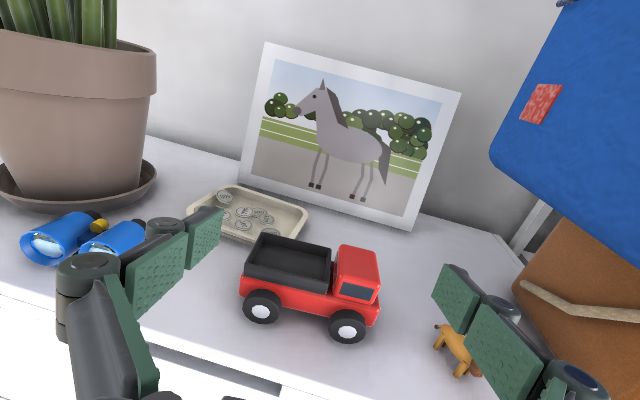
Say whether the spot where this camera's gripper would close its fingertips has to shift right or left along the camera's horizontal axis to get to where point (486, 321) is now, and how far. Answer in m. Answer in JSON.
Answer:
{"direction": "right", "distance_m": 0.069}

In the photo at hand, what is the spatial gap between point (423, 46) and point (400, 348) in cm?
42.8

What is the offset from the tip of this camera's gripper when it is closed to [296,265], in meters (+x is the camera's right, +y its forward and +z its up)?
(-0.028, 0.080, -0.027)

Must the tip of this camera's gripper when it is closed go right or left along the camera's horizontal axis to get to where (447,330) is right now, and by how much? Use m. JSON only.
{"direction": "right", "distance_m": 0.108}

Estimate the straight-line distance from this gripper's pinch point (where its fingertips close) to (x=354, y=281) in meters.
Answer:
0.065

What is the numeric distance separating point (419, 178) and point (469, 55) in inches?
8.19

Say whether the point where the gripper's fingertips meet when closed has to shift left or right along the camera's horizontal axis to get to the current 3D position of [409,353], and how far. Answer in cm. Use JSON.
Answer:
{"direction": "right", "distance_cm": 7.4}

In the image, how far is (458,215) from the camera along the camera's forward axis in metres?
0.530

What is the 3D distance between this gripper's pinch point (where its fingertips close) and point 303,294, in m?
0.079

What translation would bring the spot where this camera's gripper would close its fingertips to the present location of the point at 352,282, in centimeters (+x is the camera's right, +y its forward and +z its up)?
(2.0, 5.2, -3.4)

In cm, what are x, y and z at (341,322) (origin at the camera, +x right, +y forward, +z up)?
(1.8, 22.1, -10.1)

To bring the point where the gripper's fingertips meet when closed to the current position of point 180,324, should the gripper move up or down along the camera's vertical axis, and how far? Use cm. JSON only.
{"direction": "down", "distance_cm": 6.7}

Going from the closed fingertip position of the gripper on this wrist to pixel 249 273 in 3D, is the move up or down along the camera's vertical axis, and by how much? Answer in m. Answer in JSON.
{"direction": "down", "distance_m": 0.028}

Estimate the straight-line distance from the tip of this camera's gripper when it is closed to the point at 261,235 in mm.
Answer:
110

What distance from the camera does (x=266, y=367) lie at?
0.661 feet

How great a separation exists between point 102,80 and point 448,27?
454 mm

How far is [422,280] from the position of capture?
33.6cm

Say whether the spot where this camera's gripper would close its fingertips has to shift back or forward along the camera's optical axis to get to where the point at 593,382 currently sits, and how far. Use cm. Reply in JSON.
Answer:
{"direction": "back", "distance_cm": 7.7}

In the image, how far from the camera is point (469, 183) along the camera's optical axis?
500 mm

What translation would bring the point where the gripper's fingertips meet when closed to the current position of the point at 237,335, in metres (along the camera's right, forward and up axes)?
(-0.074, 0.050, -0.077)
